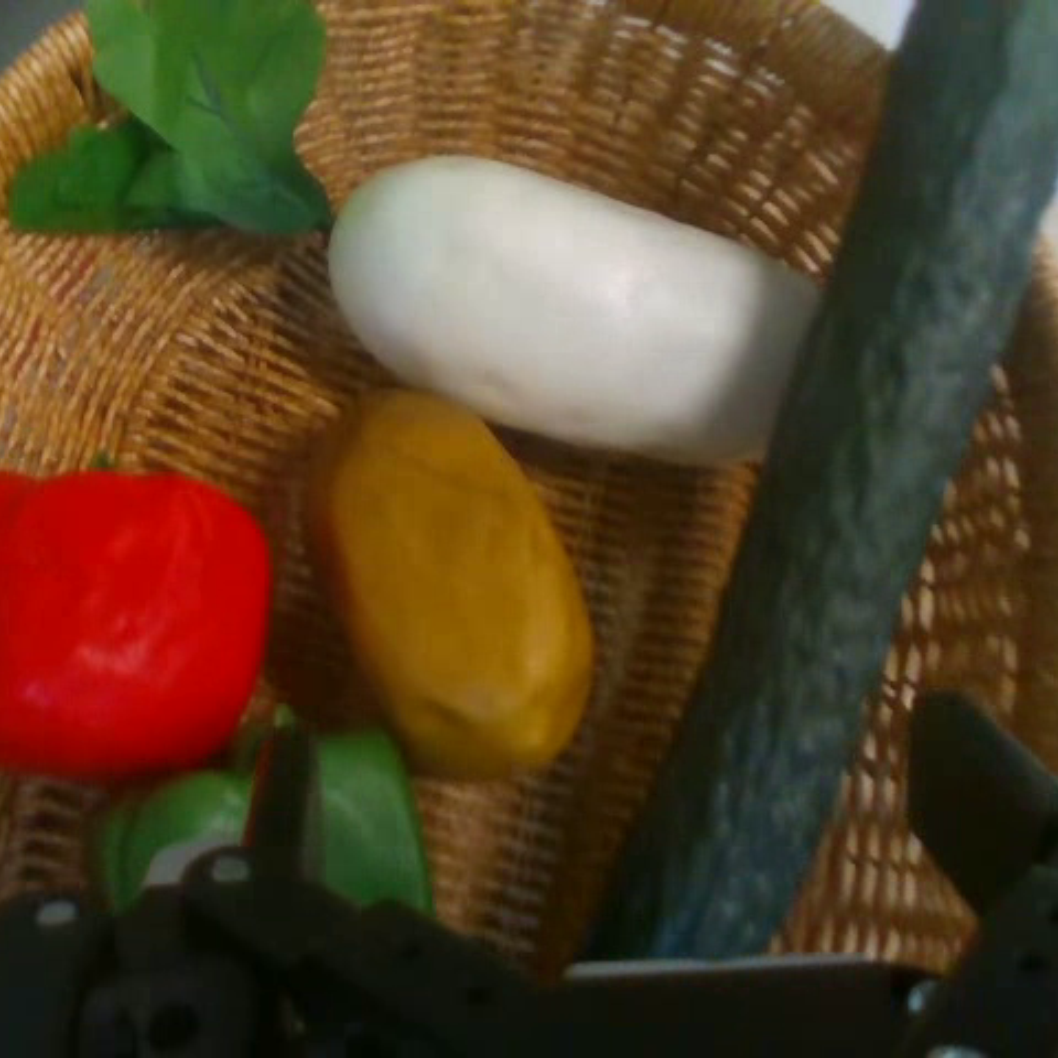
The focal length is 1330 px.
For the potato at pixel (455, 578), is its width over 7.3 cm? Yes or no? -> no
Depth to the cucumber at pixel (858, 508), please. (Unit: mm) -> 267
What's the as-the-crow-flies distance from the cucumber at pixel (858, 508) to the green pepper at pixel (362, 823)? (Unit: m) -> 0.117
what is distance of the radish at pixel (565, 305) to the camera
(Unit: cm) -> 30.3
